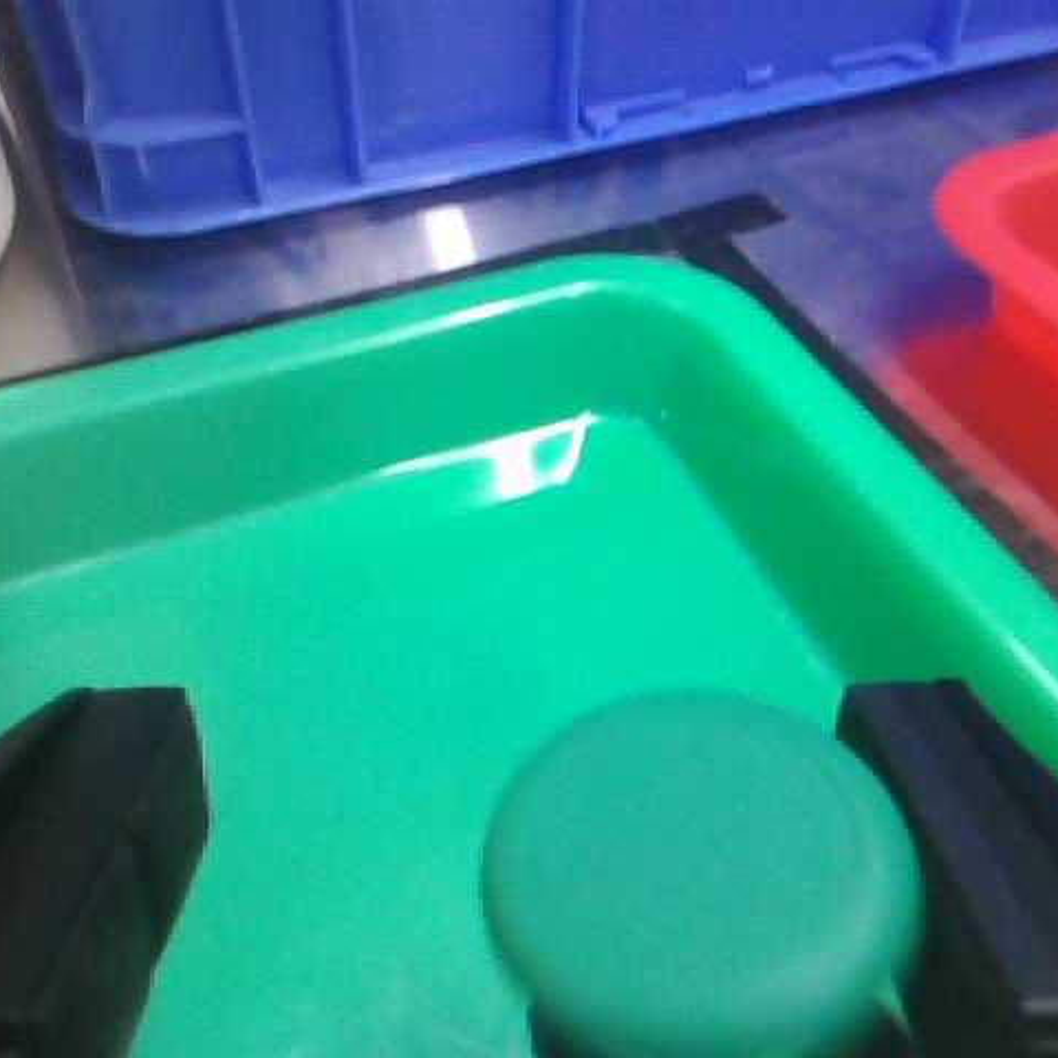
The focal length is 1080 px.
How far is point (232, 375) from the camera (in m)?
0.21
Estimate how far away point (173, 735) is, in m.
0.10
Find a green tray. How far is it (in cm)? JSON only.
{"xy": [417, 527], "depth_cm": 22.1}
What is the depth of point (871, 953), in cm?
7.6
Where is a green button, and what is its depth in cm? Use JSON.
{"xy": [702, 876], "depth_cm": 8.1}
